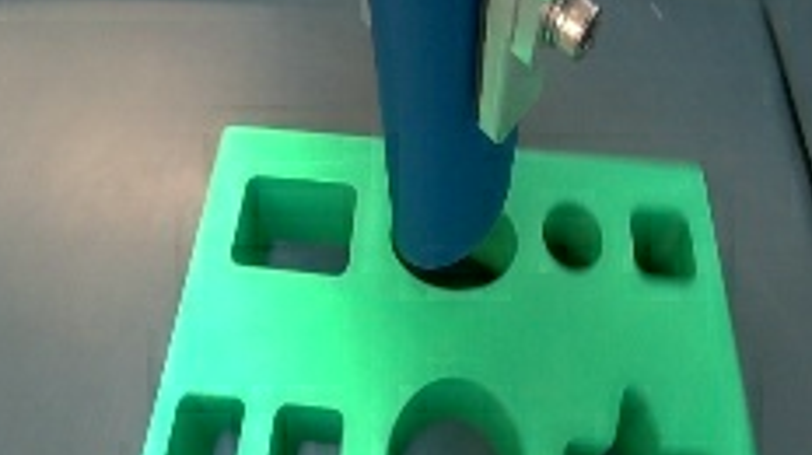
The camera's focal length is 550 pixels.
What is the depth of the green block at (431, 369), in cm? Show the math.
Physical size ≈ 22.9 cm
Edges: (166, 369), (736, 369)
Size in pixels = 736 - 166 = 570 px
Distance = focal length × physical size / size in pixels = 550 × 22.9 / 570 = 22.1 cm
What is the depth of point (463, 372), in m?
0.218
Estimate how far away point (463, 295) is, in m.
0.231
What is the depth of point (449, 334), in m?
0.224
